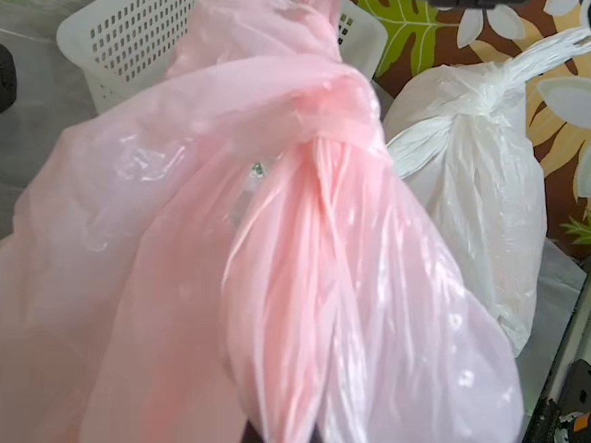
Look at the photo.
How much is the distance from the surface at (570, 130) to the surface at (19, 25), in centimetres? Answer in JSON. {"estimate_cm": 71.0}
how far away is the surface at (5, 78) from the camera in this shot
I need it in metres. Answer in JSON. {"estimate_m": 0.393}
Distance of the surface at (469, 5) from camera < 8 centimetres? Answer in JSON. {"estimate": false}
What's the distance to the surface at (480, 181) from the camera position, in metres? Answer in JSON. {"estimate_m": 0.442}
